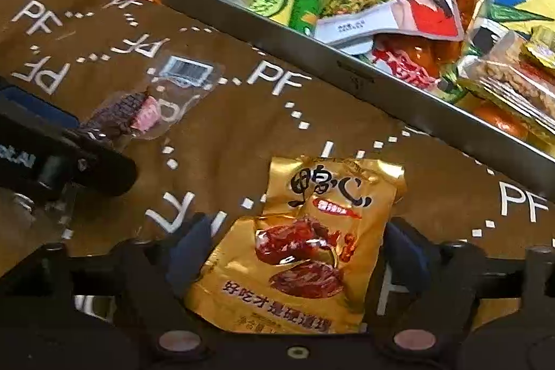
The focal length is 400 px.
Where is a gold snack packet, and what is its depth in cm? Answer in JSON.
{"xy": [288, 270], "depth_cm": 13.0}
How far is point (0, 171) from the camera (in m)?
0.10
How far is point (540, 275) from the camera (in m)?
0.07
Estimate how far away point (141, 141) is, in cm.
18.4
